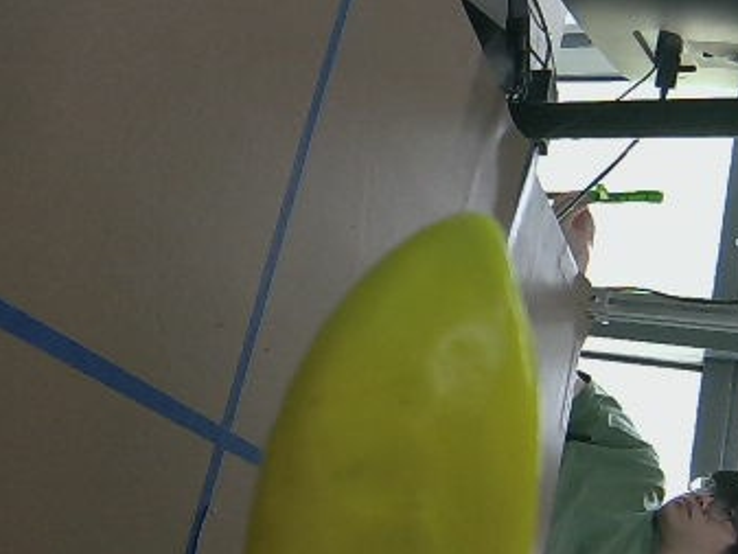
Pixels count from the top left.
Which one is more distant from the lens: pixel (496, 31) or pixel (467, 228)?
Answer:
pixel (496, 31)
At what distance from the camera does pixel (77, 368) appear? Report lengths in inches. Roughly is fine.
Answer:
16 inches
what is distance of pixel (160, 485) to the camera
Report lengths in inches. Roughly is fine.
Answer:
19 inches
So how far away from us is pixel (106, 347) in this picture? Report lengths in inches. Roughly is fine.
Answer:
17 inches
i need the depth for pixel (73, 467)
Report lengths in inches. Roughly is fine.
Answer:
17 inches
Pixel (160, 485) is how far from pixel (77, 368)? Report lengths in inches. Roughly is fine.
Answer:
4 inches
